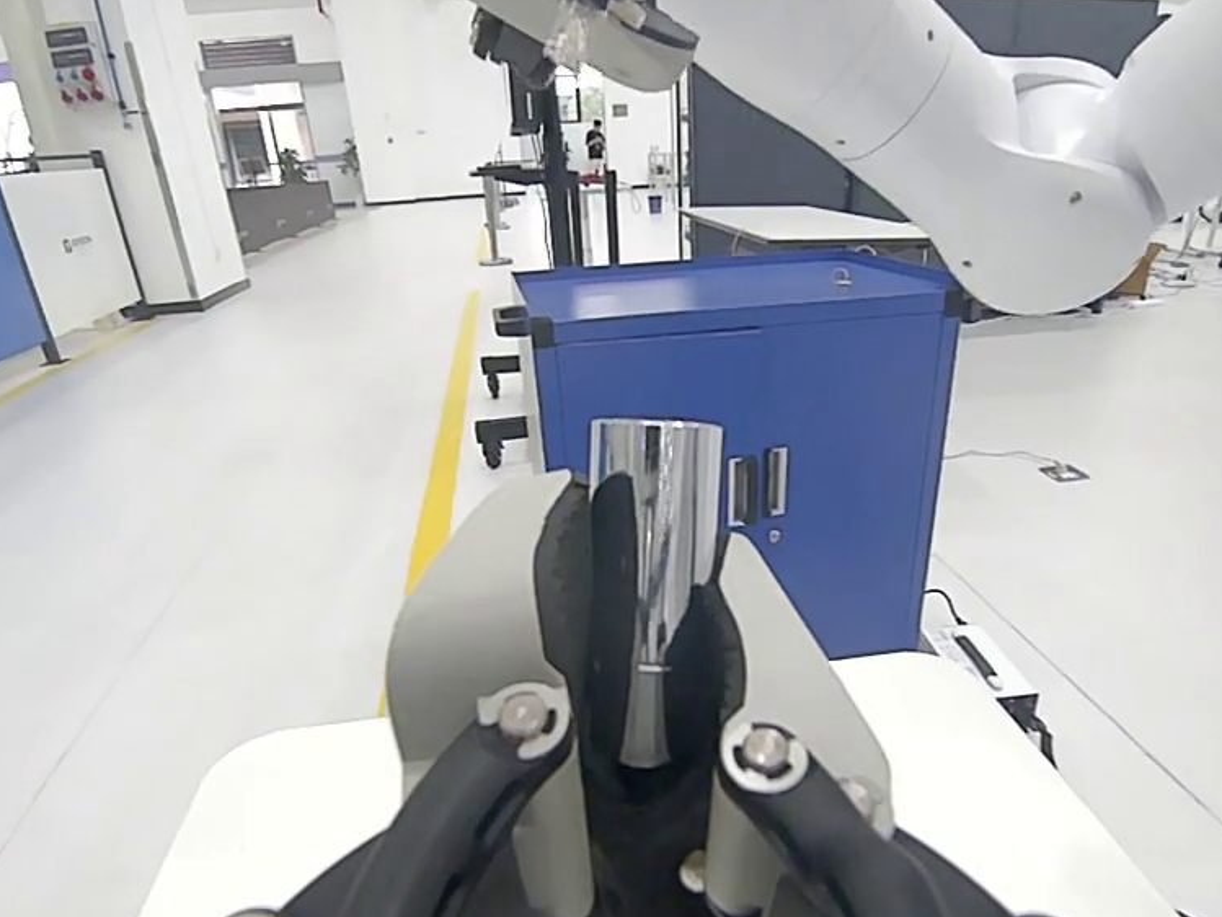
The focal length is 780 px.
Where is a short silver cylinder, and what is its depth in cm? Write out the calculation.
Location: (666, 456)
Endpoints: (657, 420), (657, 764)
Apparent size = 764 − 420 = 344 px
Real size ≈ 4.8 cm
Distance = focal length × real size ÷ apparent size = 780 × 4.8 ÷ 344 = 10.9 cm
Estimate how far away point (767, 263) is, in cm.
135.9
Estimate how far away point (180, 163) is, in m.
4.938
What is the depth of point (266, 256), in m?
6.363
